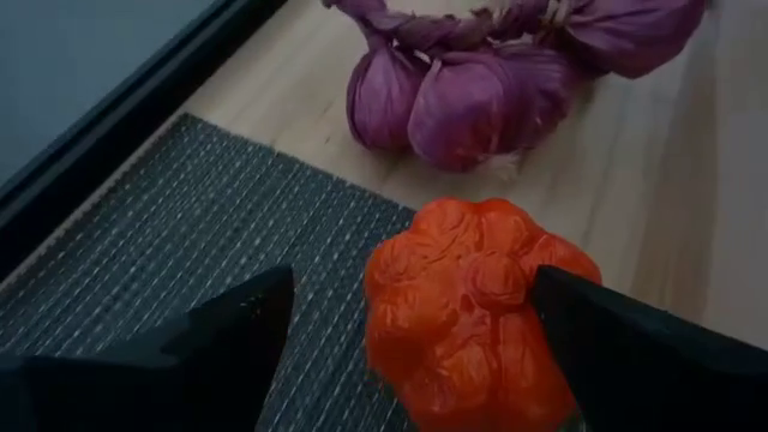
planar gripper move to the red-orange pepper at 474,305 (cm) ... 1.3 right; 0.0 down
